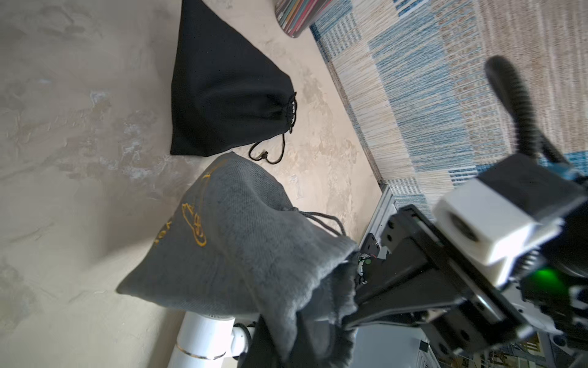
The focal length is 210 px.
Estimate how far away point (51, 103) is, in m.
0.234
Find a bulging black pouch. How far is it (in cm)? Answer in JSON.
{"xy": [223, 95], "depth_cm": 28.4}
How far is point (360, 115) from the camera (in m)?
0.662
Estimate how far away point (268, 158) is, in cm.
41.9
